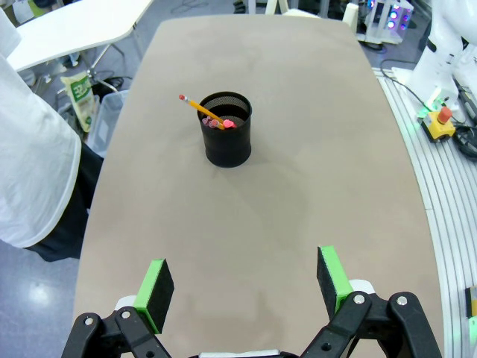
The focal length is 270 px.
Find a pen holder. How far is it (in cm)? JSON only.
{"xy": [227, 145], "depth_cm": 40.9}
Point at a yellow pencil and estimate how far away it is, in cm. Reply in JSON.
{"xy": [197, 106], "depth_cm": 37.7}
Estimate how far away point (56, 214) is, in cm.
54.7
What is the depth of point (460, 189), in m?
0.570
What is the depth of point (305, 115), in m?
0.516
